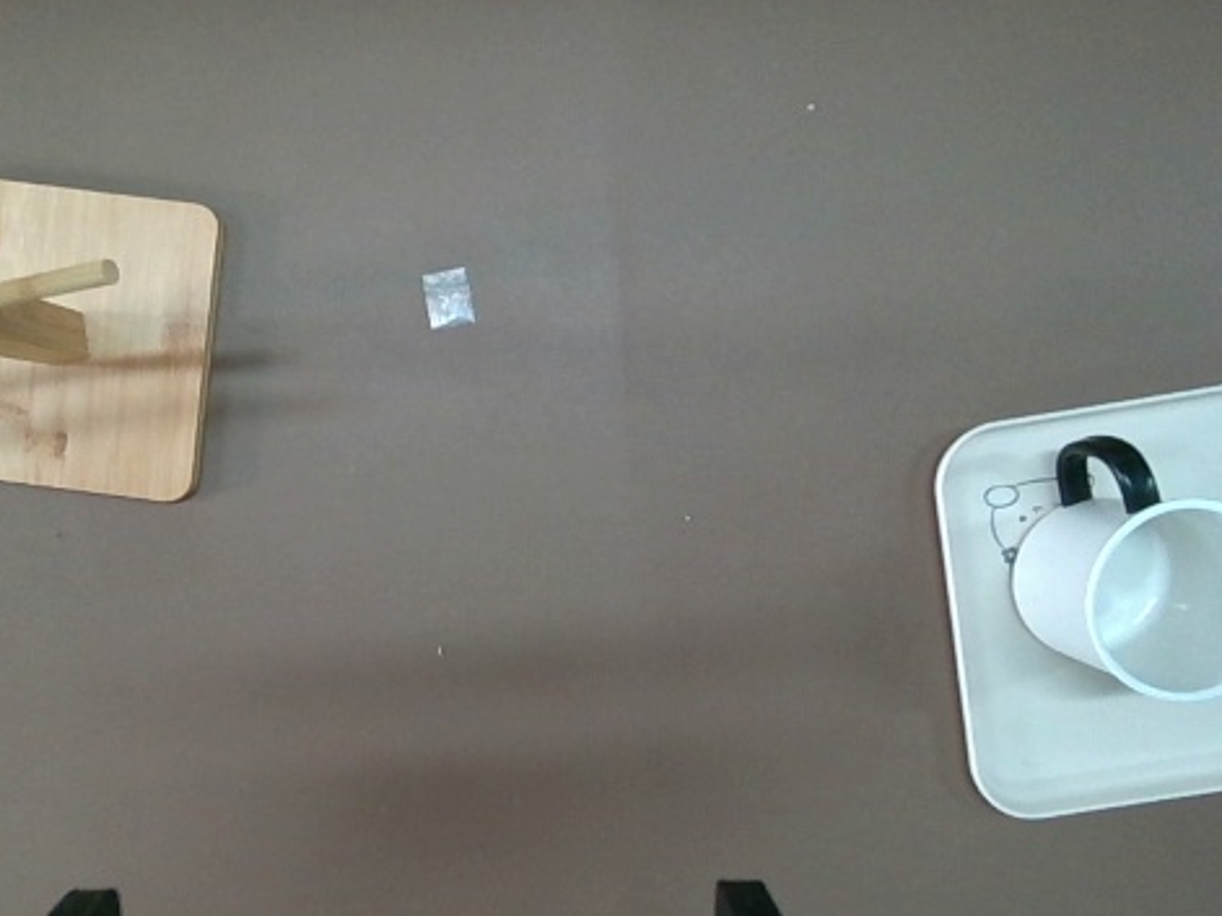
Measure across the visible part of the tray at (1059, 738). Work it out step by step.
Real size ≈ 21.6 cm
Edge pixels: (1117, 405), (1167, 798)
Apparent size = √((1167 - 1117)² + (798 - 405)²) = 396 px
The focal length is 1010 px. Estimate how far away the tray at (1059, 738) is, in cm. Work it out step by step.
Depth = focal length × real size / apparent size = 1010 × 21.6 / 396 = 55.1 cm
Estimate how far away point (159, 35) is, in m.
0.53
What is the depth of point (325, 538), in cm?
54.4
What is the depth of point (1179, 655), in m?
0.50
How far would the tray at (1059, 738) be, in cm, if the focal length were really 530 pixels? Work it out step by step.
Depth = focal length × real size / apparent size = 530 × 21.6 / 396 = 28.9 cm
